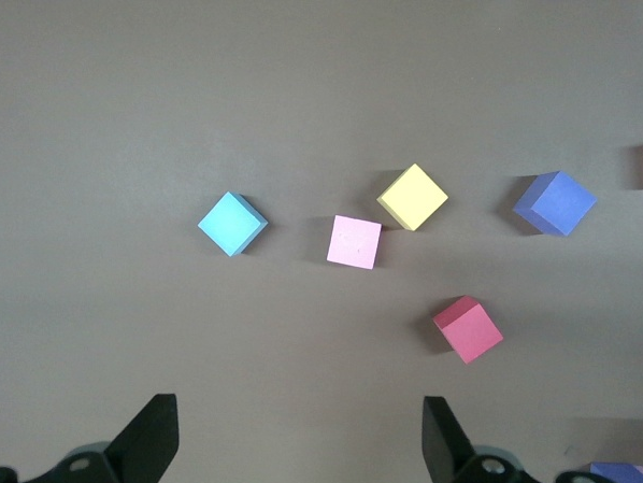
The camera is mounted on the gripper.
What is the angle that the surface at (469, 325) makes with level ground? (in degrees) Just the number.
1
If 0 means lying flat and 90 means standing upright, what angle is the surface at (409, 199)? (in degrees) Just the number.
1
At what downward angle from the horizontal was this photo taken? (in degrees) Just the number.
86
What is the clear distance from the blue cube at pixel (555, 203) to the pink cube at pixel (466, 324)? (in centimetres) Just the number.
12.6
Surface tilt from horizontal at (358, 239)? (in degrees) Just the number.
1
